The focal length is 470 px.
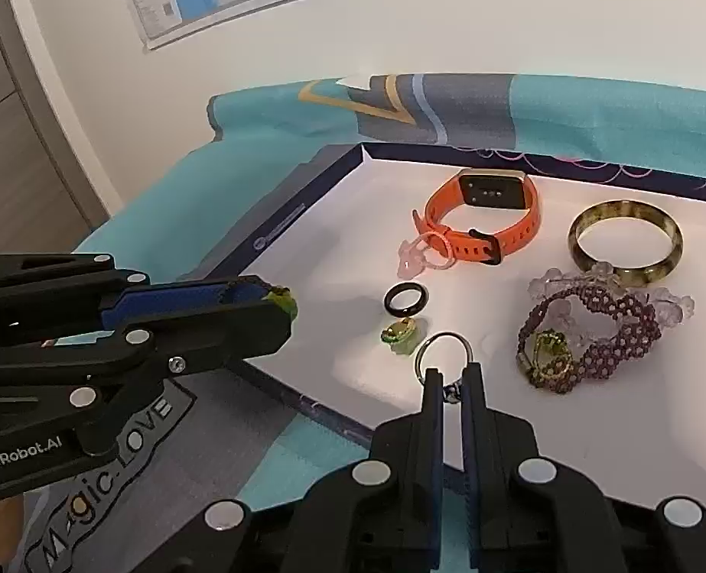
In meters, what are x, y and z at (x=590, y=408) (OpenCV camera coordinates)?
(0.091, 0.049, 0.162)

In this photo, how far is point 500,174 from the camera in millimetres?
256

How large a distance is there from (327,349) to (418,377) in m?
0.05

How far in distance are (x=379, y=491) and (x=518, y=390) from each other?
0.12 m

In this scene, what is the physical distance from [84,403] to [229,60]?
56.4 centimetres

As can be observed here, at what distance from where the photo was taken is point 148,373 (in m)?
0.12

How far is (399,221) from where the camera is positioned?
0.29 meters

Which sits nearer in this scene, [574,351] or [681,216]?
[574,351]

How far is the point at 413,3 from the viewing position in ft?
1.11

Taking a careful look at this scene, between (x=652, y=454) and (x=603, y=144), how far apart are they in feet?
0.76

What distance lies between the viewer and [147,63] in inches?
27.45

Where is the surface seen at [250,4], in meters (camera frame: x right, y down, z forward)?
(-0.131, -0.313, 0.455)

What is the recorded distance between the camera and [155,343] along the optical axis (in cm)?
12.6

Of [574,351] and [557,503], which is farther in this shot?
[574,351]

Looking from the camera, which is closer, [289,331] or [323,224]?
[289,331]

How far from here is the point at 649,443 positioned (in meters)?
0.14

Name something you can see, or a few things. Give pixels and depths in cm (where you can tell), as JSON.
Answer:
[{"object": "purple bead bracelet", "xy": [590, 341]}, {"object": "olive bangle", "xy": [625, 241]}, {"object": "orange watch", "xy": [484, 215], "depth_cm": 27.1}, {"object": "pink ring", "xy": [434, 250]}, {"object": "black ring", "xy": [405, 302]}, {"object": "silver ring", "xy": [443, 353]}]

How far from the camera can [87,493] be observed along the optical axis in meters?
0.22
